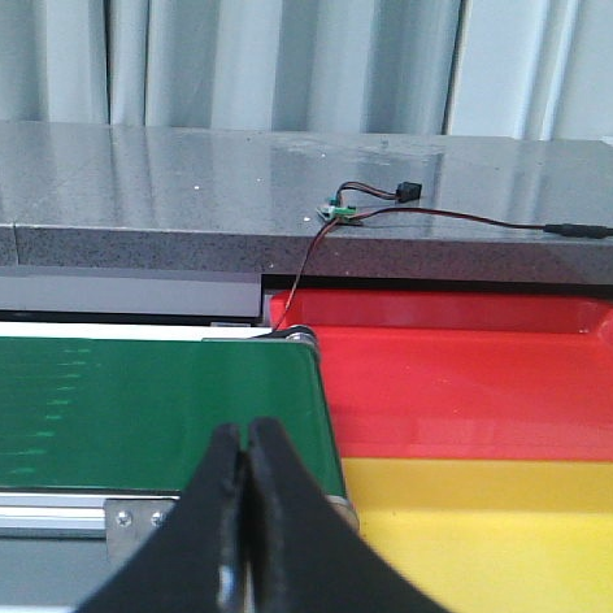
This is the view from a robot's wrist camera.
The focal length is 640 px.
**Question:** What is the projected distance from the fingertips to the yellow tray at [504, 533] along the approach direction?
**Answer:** 7.8 in

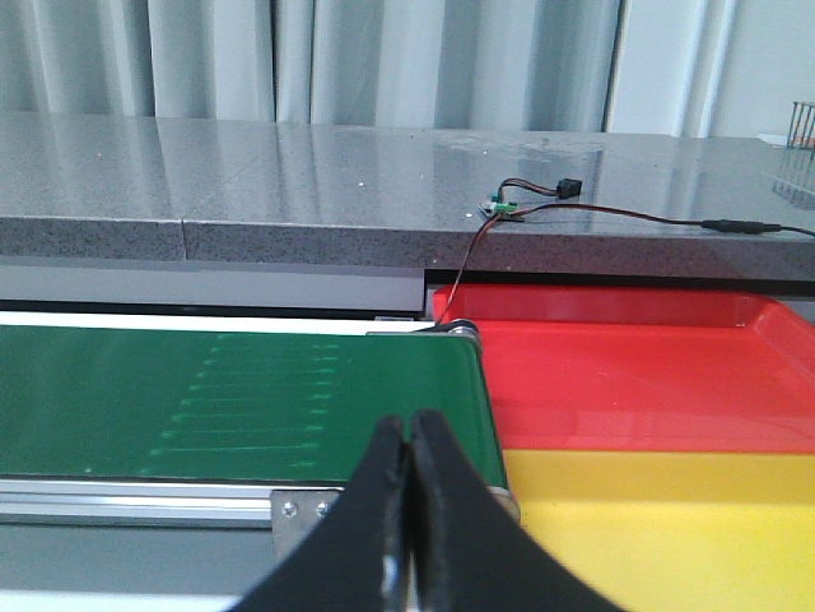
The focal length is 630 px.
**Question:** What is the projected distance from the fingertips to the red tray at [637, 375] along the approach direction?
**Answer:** 14.3 in

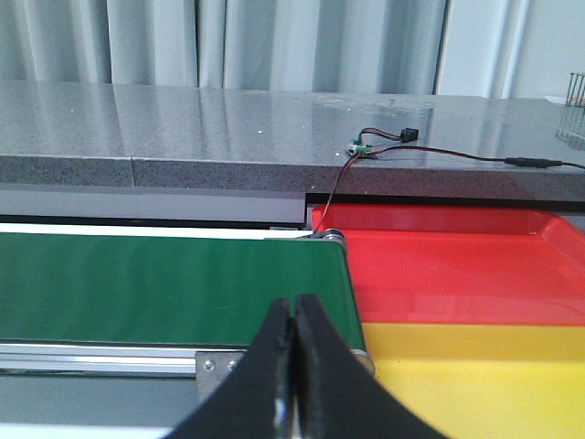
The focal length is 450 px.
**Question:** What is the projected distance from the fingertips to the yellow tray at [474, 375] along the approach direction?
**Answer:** 7.7 in

